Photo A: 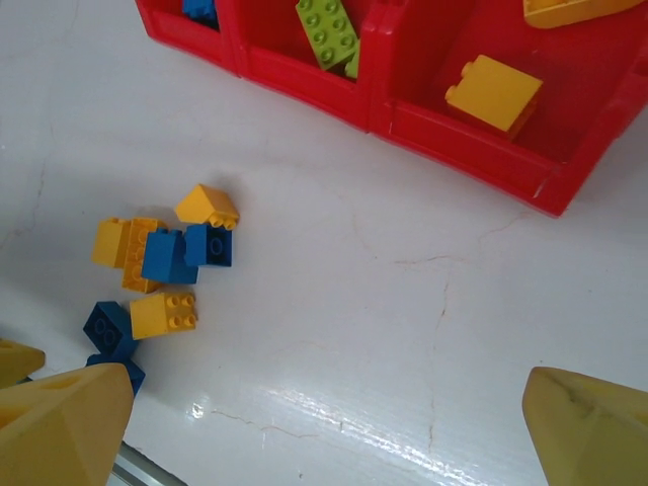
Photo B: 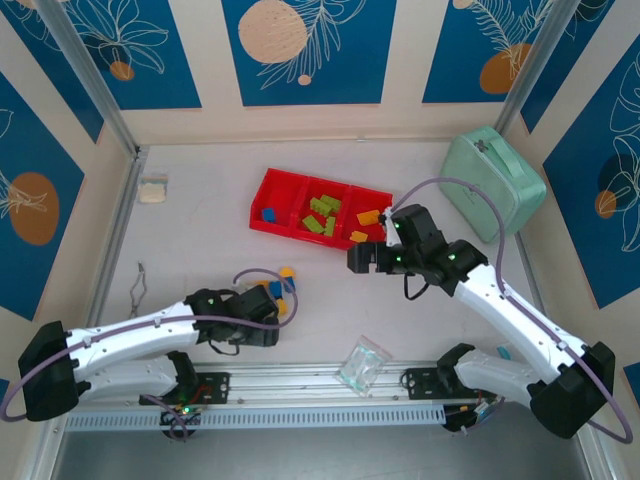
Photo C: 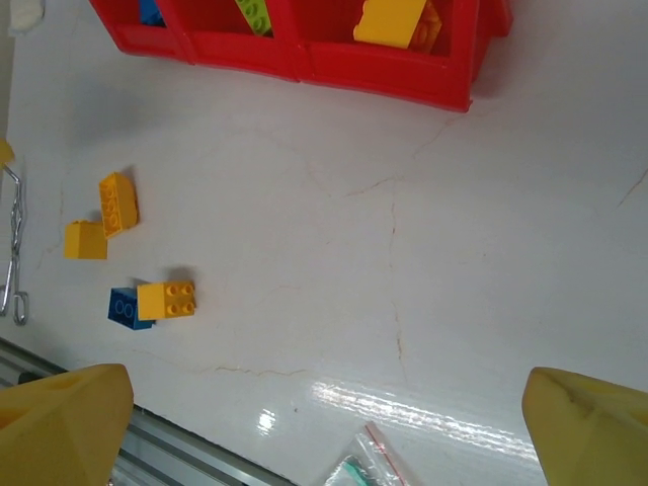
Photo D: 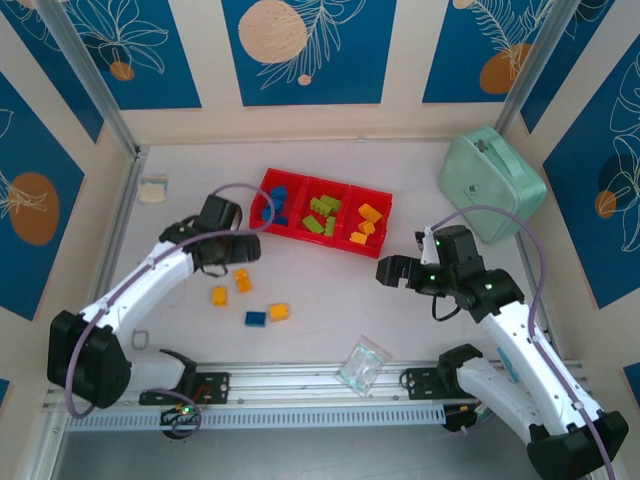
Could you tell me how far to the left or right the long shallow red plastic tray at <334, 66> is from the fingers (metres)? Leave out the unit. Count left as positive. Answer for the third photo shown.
-0.004

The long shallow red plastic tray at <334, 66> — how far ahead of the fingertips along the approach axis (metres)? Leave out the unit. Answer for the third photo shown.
0.205

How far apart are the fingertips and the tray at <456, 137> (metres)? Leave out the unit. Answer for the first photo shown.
0.168

